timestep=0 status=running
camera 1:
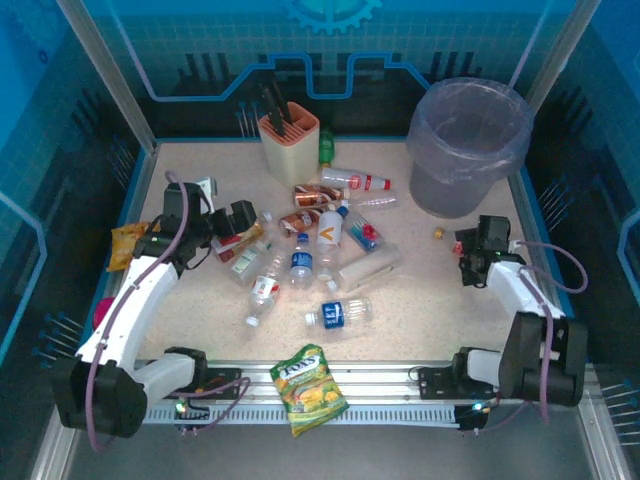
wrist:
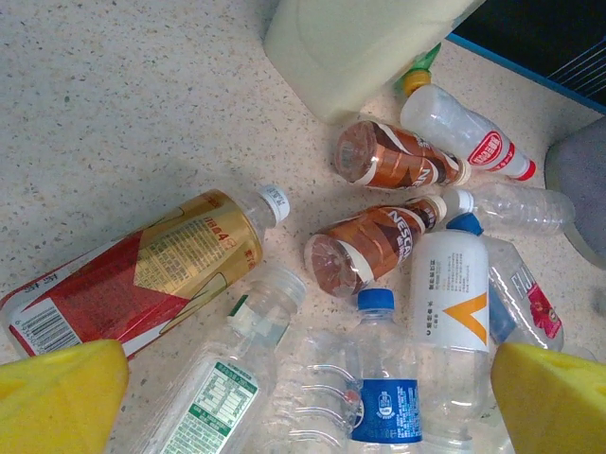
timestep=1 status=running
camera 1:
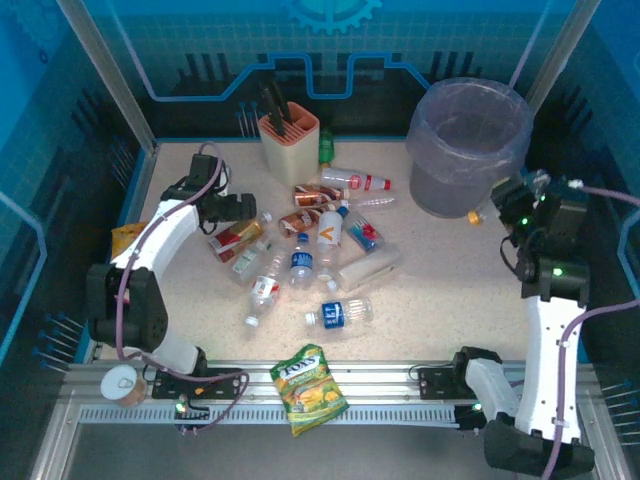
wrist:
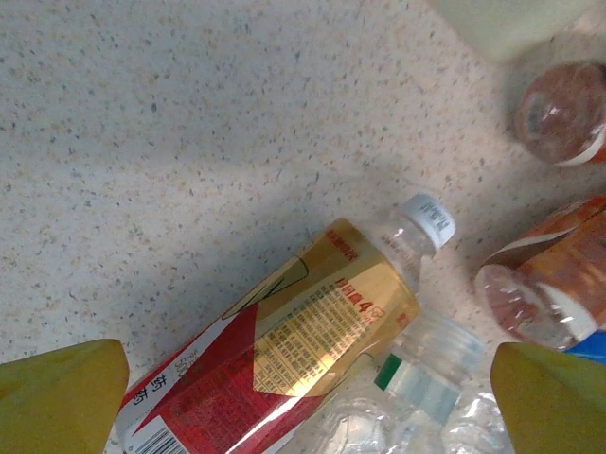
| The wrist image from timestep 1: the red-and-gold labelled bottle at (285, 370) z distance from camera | 6 inches |
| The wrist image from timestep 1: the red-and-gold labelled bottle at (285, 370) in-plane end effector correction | 0 inches left, then 2 inches down |
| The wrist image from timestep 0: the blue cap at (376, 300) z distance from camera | 12 inches |
